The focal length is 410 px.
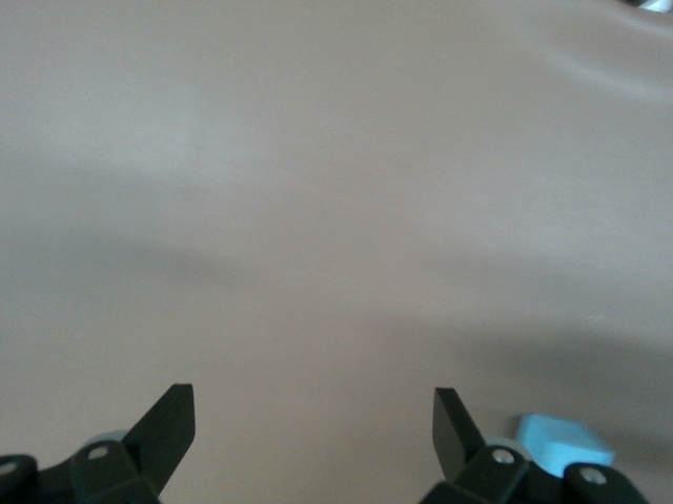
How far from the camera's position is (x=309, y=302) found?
0.461 meters

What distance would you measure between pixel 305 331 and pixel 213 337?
4.21 inches

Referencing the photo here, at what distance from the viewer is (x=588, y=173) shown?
42.5cm

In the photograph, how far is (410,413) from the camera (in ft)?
1.550

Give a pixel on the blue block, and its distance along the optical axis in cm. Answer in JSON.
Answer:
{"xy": [563, 443], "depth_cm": 40.3}

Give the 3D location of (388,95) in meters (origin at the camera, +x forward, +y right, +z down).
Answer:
(0.426, 0.051, -0.169)

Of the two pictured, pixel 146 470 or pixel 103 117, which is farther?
pixel 103 117

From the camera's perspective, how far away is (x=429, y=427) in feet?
1.551

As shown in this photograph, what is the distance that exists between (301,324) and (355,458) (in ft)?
0.575

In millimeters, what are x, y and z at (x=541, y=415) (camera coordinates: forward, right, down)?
(458, 228, 180)

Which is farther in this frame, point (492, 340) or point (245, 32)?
point (492, 340)

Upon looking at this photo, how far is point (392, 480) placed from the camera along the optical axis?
484 mm

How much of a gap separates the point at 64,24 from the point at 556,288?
0.602 meters

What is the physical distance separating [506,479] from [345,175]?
14.70 inches

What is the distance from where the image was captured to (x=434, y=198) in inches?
17.27

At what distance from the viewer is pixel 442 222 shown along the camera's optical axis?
0.442 meters

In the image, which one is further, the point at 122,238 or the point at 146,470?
the point at 122,238

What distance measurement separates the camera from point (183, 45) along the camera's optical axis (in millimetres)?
429
